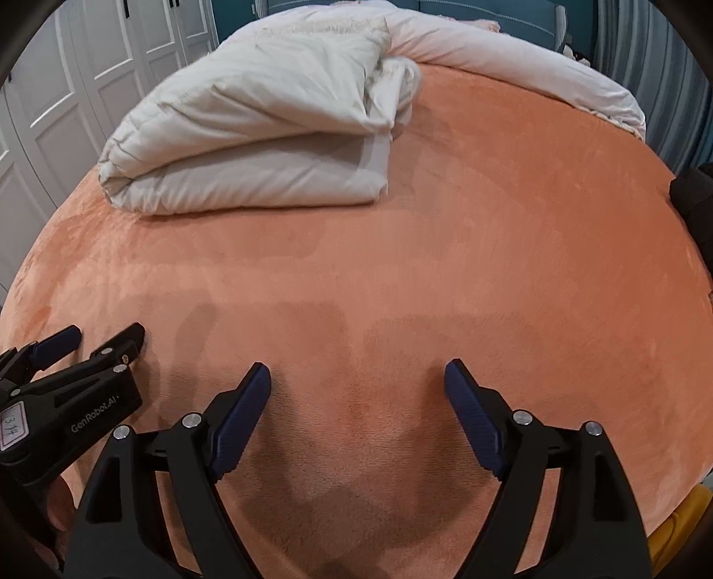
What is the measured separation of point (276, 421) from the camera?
0.107 metres

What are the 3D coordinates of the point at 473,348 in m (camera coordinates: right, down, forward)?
(0.057, 0.027, 0.122)

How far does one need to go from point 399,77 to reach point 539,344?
20.8cm

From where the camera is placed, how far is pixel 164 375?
0.116 m

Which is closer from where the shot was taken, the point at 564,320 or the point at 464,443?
the point at 464,443

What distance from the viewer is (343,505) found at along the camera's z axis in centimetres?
8.6

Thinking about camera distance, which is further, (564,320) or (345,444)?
(564,320)

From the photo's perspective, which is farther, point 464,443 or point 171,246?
point 171,246

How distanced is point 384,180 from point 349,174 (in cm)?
2.5

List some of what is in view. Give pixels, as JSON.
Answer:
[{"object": "pale pink rumpled duvet", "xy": [512, 67]}]

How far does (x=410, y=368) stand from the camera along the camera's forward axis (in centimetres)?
11.9

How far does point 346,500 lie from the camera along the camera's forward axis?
0.087 metres

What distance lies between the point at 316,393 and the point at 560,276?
0.164 m

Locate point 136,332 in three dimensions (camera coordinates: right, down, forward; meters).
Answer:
(-0.128, 0.024, 0.123)

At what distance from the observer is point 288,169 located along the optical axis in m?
0.165

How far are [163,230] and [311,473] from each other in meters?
0.205

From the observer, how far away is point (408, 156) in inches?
8.72

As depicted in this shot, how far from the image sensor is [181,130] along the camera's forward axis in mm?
131
